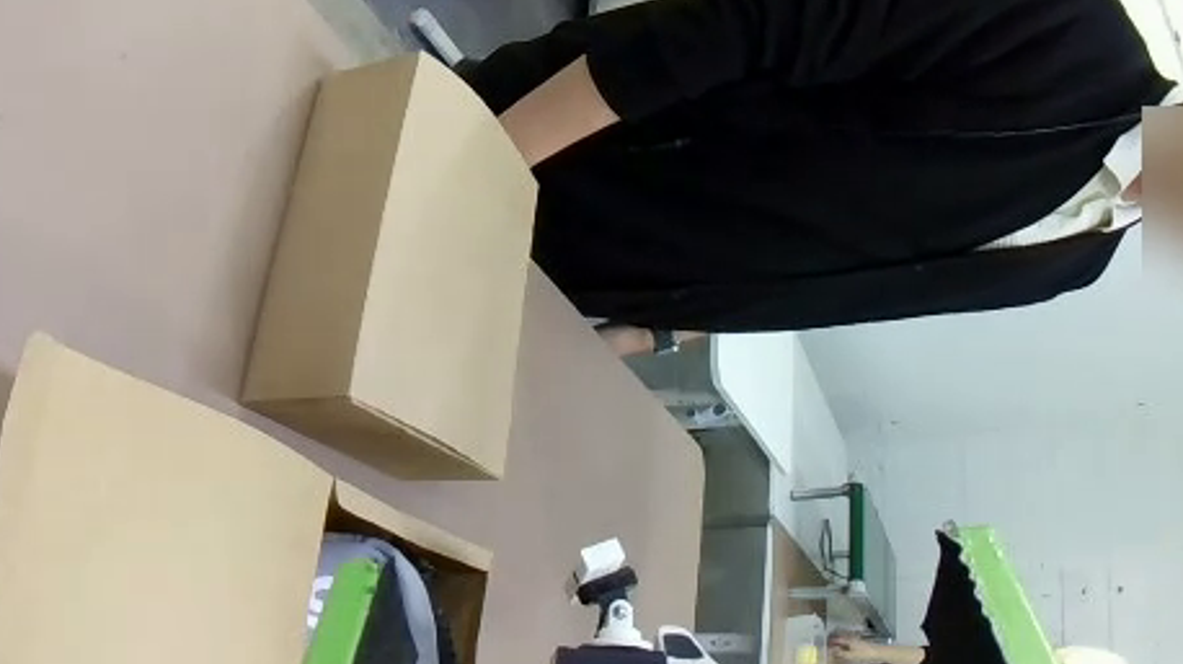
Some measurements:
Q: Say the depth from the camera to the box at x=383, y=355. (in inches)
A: 20.9
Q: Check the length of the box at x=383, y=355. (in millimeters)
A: 270
